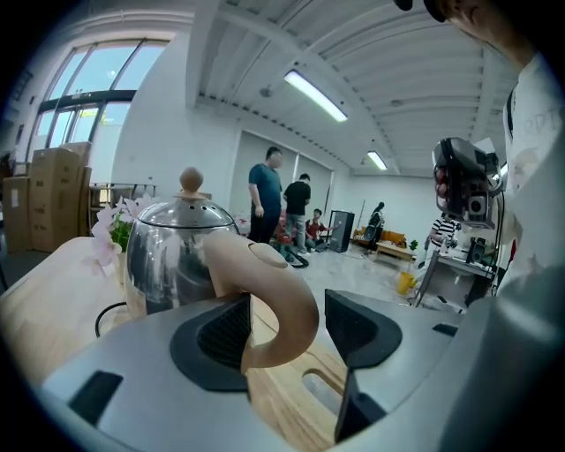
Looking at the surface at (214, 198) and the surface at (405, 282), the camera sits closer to the surface at (405, 282).
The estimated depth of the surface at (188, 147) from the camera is 6.6ft.
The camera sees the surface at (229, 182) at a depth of 8.8ft.
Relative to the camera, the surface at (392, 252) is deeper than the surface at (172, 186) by 1.7ft.
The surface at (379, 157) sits 8.8ft from the camera.
